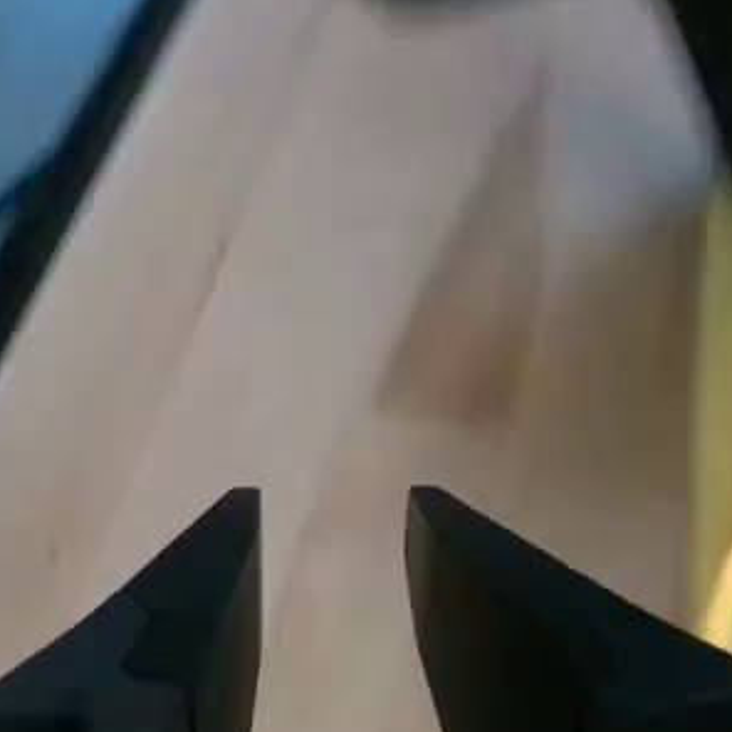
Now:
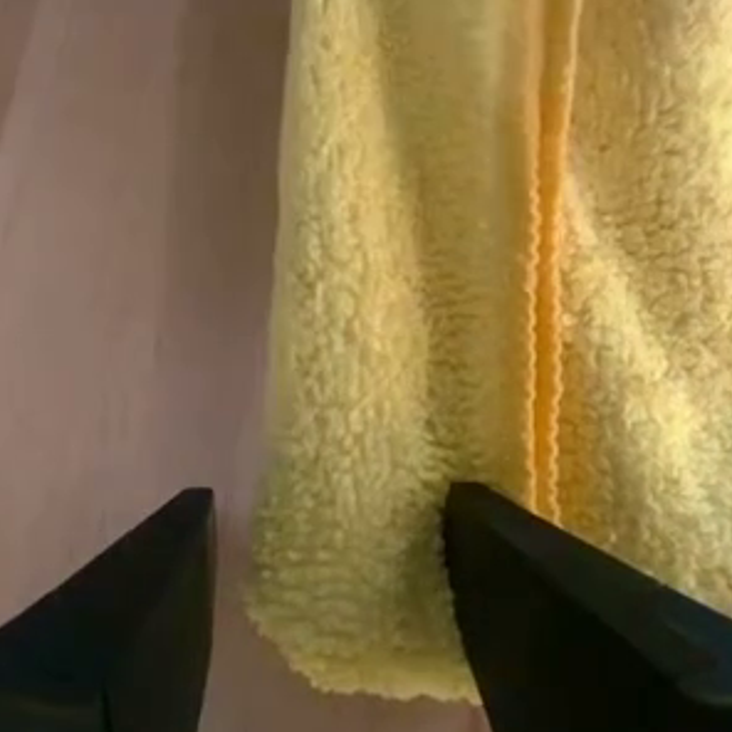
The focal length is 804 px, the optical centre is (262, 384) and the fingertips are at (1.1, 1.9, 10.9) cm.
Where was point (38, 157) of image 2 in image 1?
[526, 442]
